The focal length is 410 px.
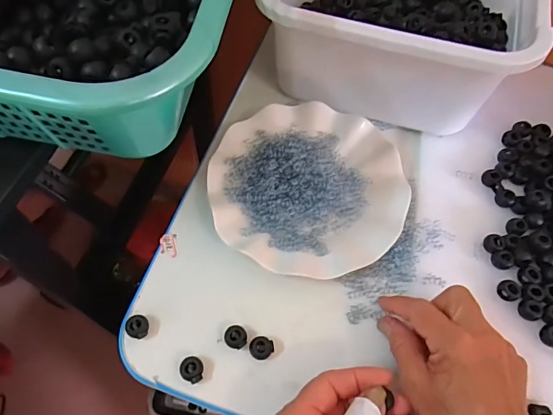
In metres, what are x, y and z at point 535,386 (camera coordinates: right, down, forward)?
(0.206, 0.142, 0.332)

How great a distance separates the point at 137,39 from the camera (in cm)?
27.1

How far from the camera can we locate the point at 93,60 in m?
0.248

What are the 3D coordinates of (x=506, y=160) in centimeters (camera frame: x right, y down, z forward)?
(23.3, -4.8, 42.2)

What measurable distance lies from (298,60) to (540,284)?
301 mm

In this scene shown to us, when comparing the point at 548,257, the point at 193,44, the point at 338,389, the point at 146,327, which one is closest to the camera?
the point at 193,44

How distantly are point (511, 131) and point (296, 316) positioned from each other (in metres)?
0.301

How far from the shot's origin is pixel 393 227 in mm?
372

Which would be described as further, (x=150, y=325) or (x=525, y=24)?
(x=525, y=24)

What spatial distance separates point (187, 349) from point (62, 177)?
0.250m

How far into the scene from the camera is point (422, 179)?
1.359 ft

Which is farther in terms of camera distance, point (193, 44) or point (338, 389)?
point (338, 389)

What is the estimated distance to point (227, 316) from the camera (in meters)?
0.341

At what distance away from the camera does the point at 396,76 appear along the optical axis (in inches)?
15.50

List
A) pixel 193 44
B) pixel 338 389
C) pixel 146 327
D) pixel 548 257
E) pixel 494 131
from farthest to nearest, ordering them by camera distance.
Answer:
pixel 494 131, pixel 548 257, pixel 146 327, pixel 338 389, pixel 193 44

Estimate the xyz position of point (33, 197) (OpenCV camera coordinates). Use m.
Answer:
(-0.251, -0.011, 0.417)

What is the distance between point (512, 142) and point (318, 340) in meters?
0.291

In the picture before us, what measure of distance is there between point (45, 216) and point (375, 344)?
1.162 ft

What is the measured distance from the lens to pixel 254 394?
31.8 cm

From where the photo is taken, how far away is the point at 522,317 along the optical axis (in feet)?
1.154

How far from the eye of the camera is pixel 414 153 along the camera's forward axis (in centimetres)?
44.3

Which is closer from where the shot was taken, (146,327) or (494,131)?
(146,327)

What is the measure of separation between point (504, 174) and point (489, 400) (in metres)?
0.232
